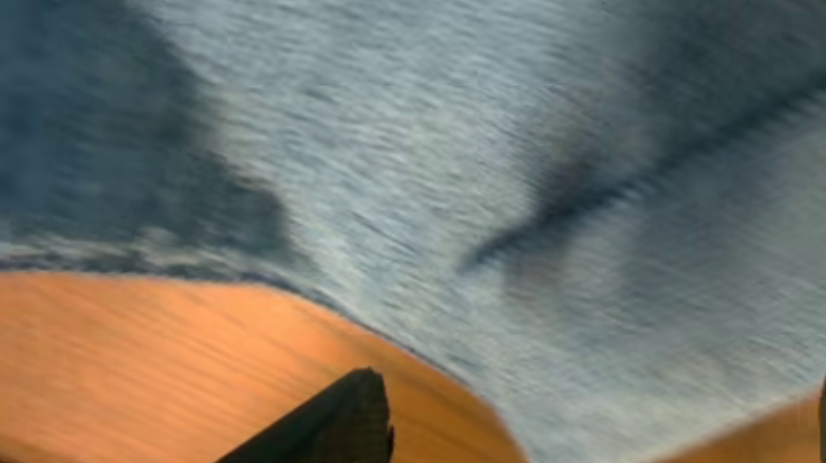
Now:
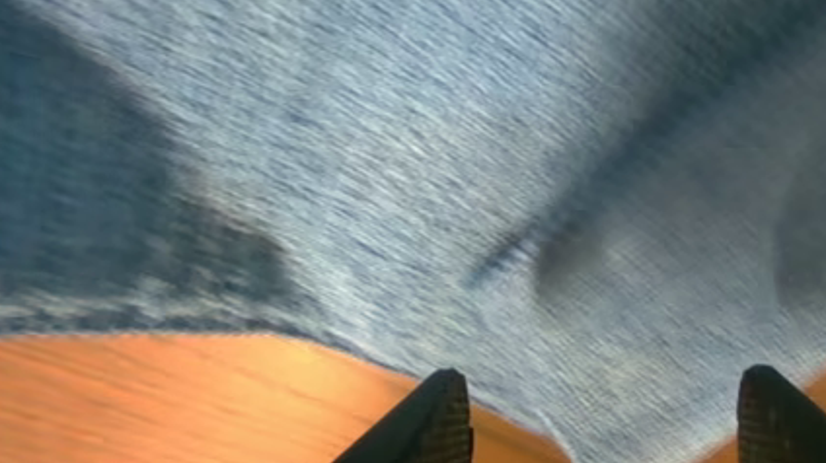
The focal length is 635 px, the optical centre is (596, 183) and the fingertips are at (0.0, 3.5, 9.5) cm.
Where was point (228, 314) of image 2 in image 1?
[225, 265]
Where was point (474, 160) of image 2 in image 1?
[480, 159]
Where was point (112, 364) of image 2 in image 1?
[108, 291]
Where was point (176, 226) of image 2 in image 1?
[185, 179]
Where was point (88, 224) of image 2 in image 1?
[102, 172]
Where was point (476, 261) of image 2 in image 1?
[468, 250]
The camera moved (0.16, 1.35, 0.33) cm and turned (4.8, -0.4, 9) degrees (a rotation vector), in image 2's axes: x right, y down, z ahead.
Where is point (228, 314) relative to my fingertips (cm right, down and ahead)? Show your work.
Same point in image 1: (225, 265)
Lens distortion: small
Without the rotation = (225, 265) rotated by (-4.8, 0.4, -9) degrees = (246, 377)
Parallax in y = 377 - 314 = 63 px
Pixels from centre = 377 - 183 = 194 px
Depth = (focal length · move down - pixels from centre · move ahead) / parallax = (635 · 1.35 - 194 · 0.33) / 63 = (857.25 - 64.02) / 63 = 793.23 / 63 = 12.6 cm
Right of the camera = (x - centre x) · depth / focal length = (228 - 596) · 12.6 / 635 = -7.3 cm
Down from the camera = (y - centre y) · depth / focal length = (314 - 183) · 12.6 / 635 = 2.6 cm
Offset = (right, down, depth) - fingertips = (-7.3, 2.6, 12.6) - (0.0, 3.5, 9.5) = (-7.3, -0.9, 3.1) cm
Between the fingers? no
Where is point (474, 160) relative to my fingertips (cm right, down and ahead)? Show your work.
Same point in image 1: (480, 159)
Lens distortion: small
Without the rotation = (480, 159) rotated by (-4.8, 0.4, -9) degrees = (486, 230)
Parallax in y = 230 - 160 = 70 px
Pixels from centre = 230 - 183 = 47 px
Depth = (focal length · move down - pixels from centre · move ahead) / parallax = (635 · 1.35 - 47 · 0.33) / 70 = (857.25 - 15.51) / 70 = 841.74 / 70 = 12.0 cm
Right of the camera = (x - centre x) · depth / focal length = (474 - 596) · 12.0 / 635 = -2.3 cm
Down from the camera = (y - centre y) · depth / focal length = (160 - 183) · 12.0 / 635 = -0.4 cm
Offset = (right, down, depth) - fingertips = (-2.3, -0.4, 12.0) - (0.0, 3.5, 9.5) = (-2.3, -3.9, 2.5) cm
Between the fingers? no
